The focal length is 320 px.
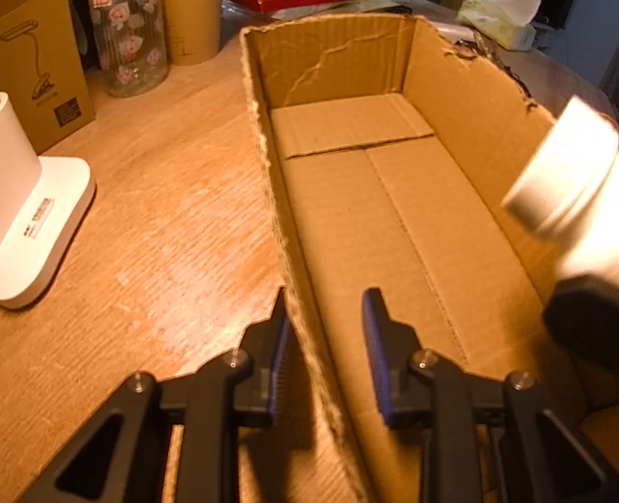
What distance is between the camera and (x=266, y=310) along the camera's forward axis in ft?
0.436

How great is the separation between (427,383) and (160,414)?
6.8 centimetres

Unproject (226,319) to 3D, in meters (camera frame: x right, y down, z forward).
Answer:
(-0.034, 0.029, 0.129)

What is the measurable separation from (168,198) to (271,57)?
0.353 feet

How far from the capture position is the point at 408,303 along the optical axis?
0.439ft

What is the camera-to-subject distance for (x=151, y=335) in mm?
121

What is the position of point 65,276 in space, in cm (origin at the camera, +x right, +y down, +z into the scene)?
(-12.6, 1.7, 12.9)

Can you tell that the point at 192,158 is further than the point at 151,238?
Yes

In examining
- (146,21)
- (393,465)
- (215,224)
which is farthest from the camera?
(146,21)

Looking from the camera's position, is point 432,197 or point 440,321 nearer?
point 440,321

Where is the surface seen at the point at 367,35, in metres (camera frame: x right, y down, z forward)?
(0.037, -0.142, 0.174)

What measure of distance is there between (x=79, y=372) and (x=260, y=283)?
9.6 cm

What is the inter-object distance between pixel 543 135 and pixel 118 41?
28.6 centimetres

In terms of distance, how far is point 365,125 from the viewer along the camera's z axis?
0.195 metres

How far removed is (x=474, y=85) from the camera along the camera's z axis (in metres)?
0.142

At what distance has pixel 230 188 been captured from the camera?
16.9cm

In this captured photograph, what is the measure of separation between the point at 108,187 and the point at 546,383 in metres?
0.256

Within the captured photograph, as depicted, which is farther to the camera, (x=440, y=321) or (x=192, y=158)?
(x=192, y=158)

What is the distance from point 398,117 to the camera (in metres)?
0.200

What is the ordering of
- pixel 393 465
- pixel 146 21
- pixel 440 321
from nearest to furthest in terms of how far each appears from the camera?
pixel 393 465, pixel 440 321, pixel 146 21

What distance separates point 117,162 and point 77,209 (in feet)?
0.158

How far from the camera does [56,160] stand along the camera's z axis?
155mm

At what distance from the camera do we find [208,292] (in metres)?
0.135
